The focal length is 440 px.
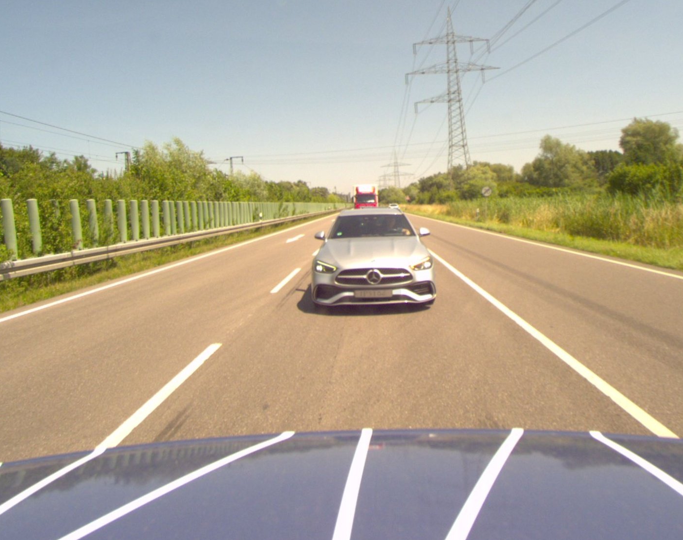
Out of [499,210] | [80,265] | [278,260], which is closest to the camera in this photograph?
[80,265]

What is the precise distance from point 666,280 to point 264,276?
8527mm

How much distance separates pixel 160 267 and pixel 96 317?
236 inches

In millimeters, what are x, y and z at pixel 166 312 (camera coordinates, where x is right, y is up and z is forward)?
(-2899, -649, 7793)

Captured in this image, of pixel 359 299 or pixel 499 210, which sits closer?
pixel 359 299

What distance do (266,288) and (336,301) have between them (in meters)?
3.61

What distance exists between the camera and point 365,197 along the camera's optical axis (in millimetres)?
46337

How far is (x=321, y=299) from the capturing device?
6.23 m

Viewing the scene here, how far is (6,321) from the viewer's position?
771 cm

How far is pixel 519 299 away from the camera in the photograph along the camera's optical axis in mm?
7283

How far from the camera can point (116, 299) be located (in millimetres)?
9135

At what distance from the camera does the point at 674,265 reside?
9.01 meters

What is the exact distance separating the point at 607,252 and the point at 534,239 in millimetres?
4671

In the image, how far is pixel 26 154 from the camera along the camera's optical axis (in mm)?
53793

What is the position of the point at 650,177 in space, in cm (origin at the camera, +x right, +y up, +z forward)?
(1794, 534, 2419)

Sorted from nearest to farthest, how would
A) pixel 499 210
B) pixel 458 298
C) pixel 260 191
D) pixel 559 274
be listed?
pixel 458 298 < pixel 559 274 < pixel 499 210 < pixel 260 191

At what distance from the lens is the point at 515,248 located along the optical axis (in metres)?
14.5

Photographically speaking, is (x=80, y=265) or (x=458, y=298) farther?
(x=80, y=265)

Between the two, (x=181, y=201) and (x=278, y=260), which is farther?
(x=181, y=201)

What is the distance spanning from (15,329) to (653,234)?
1492 cm

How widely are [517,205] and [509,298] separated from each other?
20.6m

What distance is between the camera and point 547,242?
15212 millimetres

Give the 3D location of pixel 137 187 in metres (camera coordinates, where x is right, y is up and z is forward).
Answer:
(-8.38, 3.46, 18.62)
